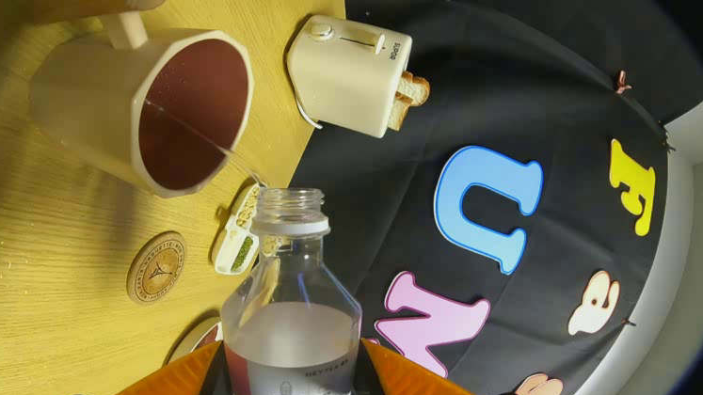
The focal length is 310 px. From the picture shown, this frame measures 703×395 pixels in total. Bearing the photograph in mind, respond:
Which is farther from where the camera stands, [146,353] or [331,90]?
[331,90]

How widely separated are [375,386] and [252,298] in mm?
61

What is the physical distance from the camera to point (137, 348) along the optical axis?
0.244 metres

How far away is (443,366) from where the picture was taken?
2.206 feet

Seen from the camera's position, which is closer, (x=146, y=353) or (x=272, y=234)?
(x=272, y=234)

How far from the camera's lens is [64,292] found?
143mm

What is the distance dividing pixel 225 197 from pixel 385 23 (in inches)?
32.93

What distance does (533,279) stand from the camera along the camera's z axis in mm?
702

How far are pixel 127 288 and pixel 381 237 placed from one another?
574mm

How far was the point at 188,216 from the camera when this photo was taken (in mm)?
299

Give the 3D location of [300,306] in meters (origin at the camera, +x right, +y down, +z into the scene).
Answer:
(-0.017, 0.044, 0.102)

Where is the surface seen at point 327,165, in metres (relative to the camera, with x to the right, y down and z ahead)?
(-0.055, -0.091, 0.745)

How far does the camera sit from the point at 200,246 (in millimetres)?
338

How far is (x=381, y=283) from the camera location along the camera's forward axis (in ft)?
2.309

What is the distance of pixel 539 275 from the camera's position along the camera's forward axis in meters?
0.704

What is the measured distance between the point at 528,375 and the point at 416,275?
22.18 inches

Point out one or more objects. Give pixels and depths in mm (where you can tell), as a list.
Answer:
- round wooden coaster (155,266): 248 mm
- small divided dish (238,231): 393 mm
- cream cup (139,104): 73 mm
- cream toaster (351,73): 385 mm
- clear uncapped bottle (292,335)

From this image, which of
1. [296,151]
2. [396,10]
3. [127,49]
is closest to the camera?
[127,49]
